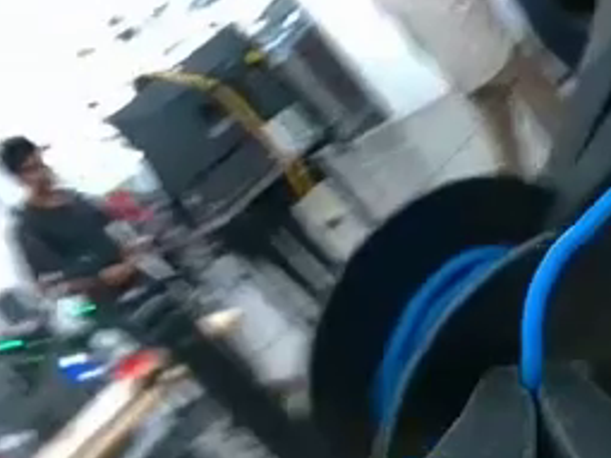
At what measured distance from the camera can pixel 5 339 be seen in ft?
10.16

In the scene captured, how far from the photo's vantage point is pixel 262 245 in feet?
10.13

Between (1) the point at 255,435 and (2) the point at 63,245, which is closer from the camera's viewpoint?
(1) the point at 255,435

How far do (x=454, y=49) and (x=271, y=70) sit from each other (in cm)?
67.9

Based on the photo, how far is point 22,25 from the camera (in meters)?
3.50

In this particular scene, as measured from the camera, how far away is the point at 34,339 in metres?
3.02

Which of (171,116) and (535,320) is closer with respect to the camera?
(535,320)

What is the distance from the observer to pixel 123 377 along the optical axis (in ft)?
9.39

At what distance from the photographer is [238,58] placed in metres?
2.96

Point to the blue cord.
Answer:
(530, 341)

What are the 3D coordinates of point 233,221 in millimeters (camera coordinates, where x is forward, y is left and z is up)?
(2949, 245, 24)

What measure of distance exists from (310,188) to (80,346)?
1.03m

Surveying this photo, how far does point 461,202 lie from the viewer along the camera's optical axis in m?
0.13

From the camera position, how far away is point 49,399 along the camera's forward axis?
9.793 feet

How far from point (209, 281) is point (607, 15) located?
121.73 inches

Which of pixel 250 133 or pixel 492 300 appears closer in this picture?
pixel 492 300

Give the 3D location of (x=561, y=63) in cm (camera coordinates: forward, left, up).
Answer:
(283.9, -96.7, 63.0)

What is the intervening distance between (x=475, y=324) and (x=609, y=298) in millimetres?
22
